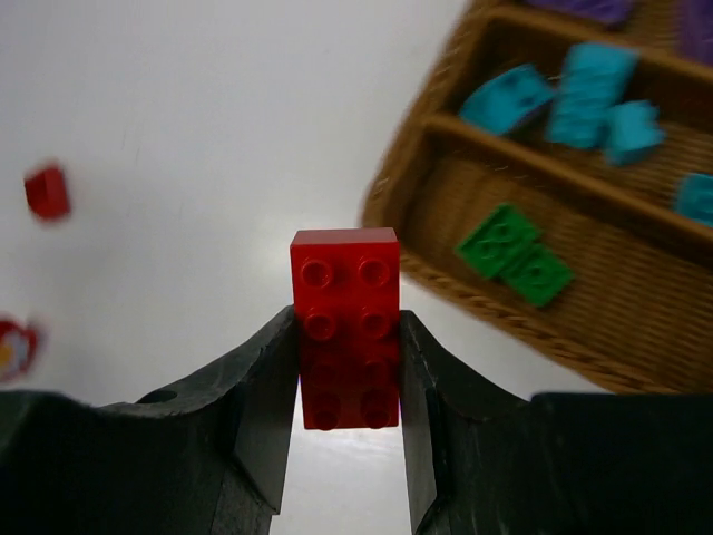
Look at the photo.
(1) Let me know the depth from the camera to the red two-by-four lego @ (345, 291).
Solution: around 129 mm
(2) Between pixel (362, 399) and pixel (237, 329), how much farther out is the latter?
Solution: around 252 mm
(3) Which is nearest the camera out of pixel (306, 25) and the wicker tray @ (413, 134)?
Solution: the wicker tray @ (413, 134)
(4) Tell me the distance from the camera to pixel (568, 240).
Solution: around 311 mm
